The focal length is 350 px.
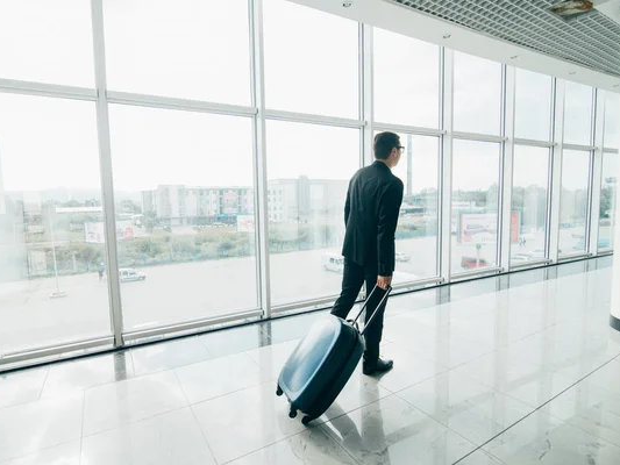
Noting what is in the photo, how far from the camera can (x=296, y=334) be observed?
3.30 meters

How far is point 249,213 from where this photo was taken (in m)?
3.73

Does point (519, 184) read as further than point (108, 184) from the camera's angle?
Yes

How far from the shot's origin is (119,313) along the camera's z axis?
119 inches

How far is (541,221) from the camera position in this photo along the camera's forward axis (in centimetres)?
671

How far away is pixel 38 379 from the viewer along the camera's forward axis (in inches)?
97.1

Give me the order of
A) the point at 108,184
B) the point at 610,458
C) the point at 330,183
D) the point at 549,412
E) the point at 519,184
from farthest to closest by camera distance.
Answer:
the point at 519,184, the point at 330,183, the point at 108,184, the point at 549,412, the point at 610,458

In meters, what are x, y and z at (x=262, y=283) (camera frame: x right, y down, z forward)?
(-0.52, 0.54, 3.73)

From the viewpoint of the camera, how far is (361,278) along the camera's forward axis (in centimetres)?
255

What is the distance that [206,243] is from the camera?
3565 mm

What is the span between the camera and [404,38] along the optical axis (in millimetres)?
4642

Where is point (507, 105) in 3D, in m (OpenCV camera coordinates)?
(3.15, -2.03, 5.68)

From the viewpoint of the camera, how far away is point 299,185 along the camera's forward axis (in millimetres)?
4061

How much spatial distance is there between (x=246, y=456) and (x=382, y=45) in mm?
4532

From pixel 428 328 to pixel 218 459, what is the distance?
2367mm

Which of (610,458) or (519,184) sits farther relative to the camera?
(519,184)

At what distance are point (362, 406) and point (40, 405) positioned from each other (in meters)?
2.01

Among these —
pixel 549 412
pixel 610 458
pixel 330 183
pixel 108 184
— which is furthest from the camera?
pixel 330 183

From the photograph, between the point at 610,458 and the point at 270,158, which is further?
the point at 270,158

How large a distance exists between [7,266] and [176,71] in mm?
2196

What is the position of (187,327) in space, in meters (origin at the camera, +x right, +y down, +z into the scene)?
(-1.19, 0.92, 3.34)

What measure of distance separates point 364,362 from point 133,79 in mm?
3038

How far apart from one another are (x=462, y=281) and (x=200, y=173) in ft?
13.4
